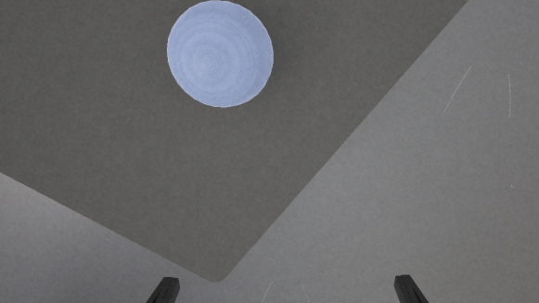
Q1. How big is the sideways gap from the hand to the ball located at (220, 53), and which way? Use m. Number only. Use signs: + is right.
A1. -0.031

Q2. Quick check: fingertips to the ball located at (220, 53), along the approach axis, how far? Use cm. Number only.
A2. 6.8

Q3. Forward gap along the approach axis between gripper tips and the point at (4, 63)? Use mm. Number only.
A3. 129

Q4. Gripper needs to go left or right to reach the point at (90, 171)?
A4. left

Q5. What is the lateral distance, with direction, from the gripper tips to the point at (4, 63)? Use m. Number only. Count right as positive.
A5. -0.186

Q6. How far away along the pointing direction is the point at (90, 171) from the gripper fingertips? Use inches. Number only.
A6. 5.0

